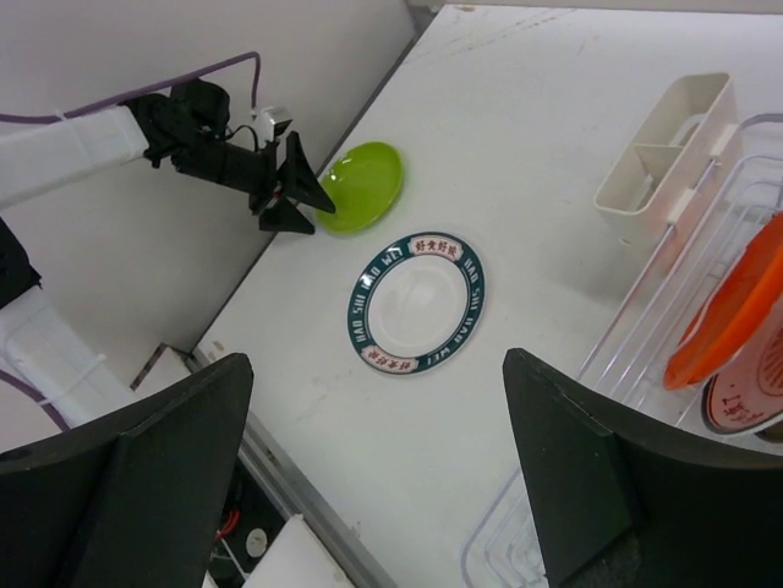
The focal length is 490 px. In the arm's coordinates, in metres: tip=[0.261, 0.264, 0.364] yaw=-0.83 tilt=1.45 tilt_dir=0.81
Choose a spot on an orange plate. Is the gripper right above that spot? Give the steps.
Orange plate: pixel (746, 297)
Where the gripper would land: (588, 506)
Gap right in the picture: about 0.138 m
Gap up in the picture: about 0.090 m
Picture right, in the arm's axes = (cos(yaw), sin(yaw)) = (cos(-0.83), sin(-0.83)) = (0.675, -0.738)
Picture up, in the arm's axes = (-sin(yaw), cos(yaw)) = (0.738, 0.675)
Move = gap right * picture right + gap up * picture up = 0.138 * (0.675, -0.738) + 0.090 * (0.738, 0.675) = (0.160, -0.041) m
Target = tip + move = (0.261, 0.264) + (0.160, -0.041) = (0.421, 0.223) m
Length of the move = sqrt(0.160^2 + (-0.041)^2) = 0.165 m
Lined up (within 0.02 m)? 0.165 >= 0.02, so no
